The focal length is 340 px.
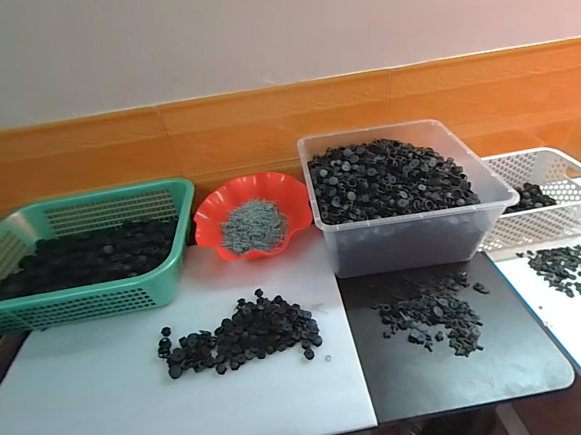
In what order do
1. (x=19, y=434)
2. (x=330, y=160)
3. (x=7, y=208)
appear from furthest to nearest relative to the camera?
(x=7, y=208)
(x=330, y=160)
(x=19, y=434)

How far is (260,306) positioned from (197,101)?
1.344 feet

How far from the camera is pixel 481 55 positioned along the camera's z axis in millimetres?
669

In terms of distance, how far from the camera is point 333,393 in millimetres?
437

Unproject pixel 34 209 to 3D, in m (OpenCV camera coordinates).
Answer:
(-0.566, -0.018, 0.744)

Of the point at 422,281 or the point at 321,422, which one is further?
the point at 422,281

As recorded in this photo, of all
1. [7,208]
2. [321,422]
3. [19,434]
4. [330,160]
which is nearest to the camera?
[321,422]

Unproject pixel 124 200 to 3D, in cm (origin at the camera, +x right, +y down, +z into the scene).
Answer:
(-36.2, -3.7, 73.3)

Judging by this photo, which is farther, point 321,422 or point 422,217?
point 422,217

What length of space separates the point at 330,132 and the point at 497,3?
0.394 metres

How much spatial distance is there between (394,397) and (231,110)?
1.875 ft

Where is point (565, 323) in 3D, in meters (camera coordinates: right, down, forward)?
(0.485, 0.187, 0.594)

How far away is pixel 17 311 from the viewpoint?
52.9cm

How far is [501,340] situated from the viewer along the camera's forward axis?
472 mm

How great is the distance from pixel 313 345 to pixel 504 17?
2.356 feet

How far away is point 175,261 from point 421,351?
389mm

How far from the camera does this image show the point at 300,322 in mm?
510

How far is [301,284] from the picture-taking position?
1.914 ft

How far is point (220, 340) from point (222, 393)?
0.072 m

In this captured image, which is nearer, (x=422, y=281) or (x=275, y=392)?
(x=275, y=392)

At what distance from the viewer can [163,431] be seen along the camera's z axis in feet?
1.450

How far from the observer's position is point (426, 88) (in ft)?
2.296

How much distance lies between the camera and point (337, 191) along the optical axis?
1.918 ft
